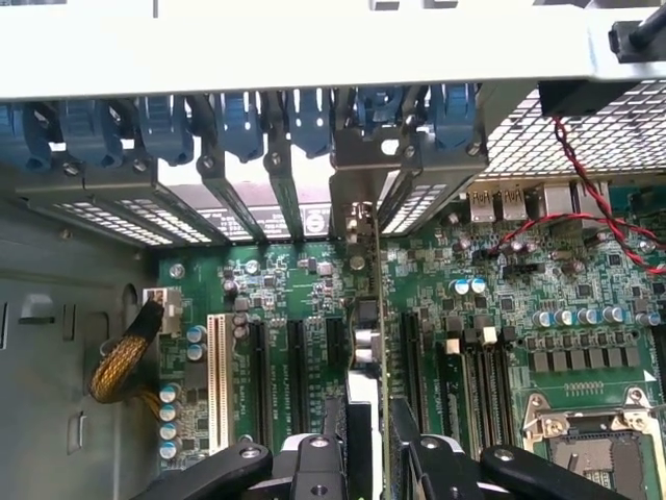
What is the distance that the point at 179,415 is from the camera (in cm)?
21.3

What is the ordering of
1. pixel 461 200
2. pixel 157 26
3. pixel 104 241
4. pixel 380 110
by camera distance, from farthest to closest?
pixel 461 200
pixel 104 241
pixel 380 110
pixel 157 26

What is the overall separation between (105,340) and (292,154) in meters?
0.13

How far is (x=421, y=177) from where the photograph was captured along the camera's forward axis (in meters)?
0.13

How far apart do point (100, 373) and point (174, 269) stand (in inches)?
3.20

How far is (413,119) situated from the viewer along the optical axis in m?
0.13

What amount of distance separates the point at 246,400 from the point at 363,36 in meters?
0.19

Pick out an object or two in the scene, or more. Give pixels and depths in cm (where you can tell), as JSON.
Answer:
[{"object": "gpu", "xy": [367, 338]}, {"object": "green motherboard", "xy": [281, 301], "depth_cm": 22.6}]

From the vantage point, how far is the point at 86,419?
0.17 m

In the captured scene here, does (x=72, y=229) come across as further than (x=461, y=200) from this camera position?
No

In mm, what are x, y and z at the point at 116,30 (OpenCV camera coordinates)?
(-44, -46, 83)

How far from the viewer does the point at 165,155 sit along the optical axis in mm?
116

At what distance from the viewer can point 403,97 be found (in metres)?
0.12

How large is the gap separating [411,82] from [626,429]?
0.24m

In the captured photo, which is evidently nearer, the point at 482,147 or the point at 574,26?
the point at 574,26

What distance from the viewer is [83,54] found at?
3.24 inches

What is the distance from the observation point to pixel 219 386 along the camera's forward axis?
20.9 cm

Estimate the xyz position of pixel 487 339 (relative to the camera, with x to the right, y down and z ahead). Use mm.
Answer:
(79, 43, 208)
